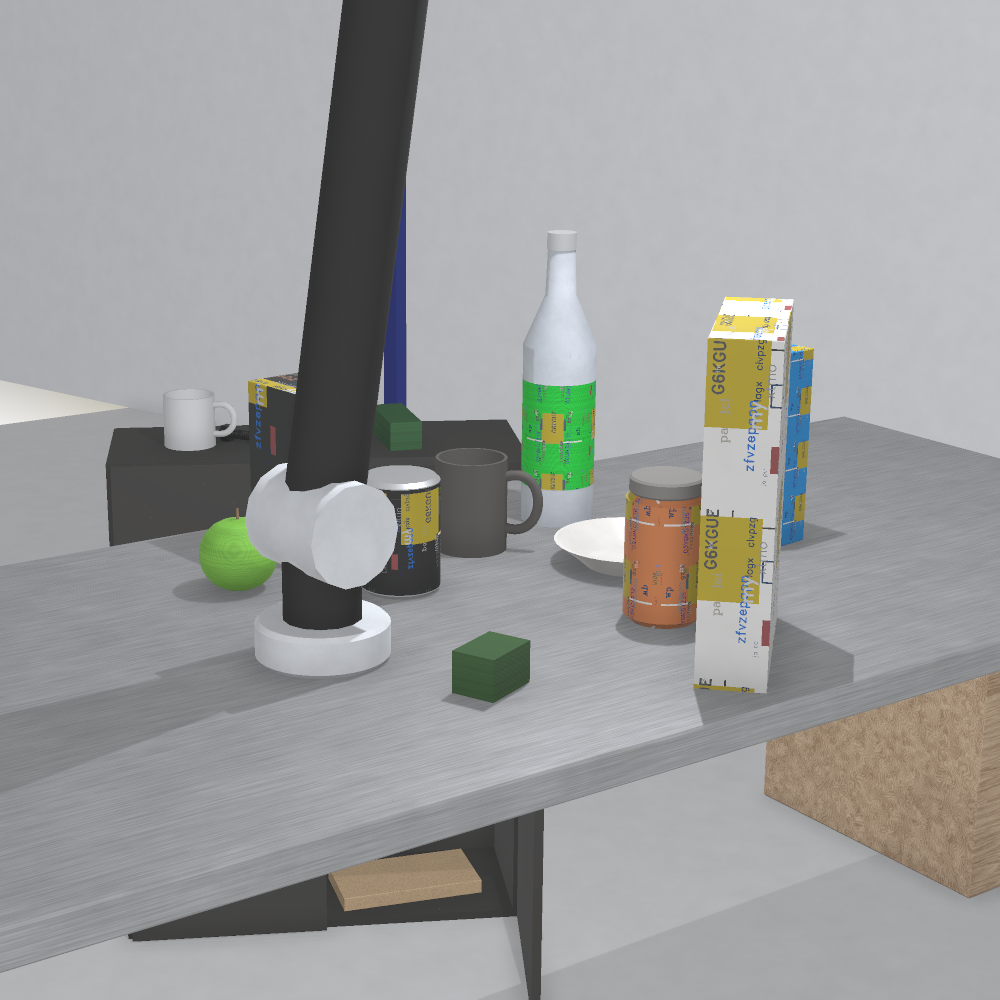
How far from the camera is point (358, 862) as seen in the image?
4.251 feet

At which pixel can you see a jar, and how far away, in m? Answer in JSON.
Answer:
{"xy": [662, 546], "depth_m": 1.648}

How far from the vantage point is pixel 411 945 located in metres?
3.027

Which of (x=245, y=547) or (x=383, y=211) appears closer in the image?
(x=383, y=211)

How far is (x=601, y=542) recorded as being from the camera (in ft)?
6.217

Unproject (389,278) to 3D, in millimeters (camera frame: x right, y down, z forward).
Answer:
(-89, -178, 1524)

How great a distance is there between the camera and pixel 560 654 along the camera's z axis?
1610mm

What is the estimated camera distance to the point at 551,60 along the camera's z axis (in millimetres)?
5235

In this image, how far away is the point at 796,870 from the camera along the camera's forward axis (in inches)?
129.56

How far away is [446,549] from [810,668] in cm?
43.5

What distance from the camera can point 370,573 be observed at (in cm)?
155.4

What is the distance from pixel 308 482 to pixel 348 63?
1.090 ft

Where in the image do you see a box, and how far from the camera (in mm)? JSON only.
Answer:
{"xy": [742, 493], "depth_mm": 1486}

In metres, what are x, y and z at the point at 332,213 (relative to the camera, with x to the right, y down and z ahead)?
(-0.132, -0.226, 1.501)

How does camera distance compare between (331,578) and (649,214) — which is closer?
(331,578)

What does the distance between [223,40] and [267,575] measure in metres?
4.523

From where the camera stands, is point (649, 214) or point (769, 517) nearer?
point (769, 517)

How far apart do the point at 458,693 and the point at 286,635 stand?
150mm

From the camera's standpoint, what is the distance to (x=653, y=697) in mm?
1519
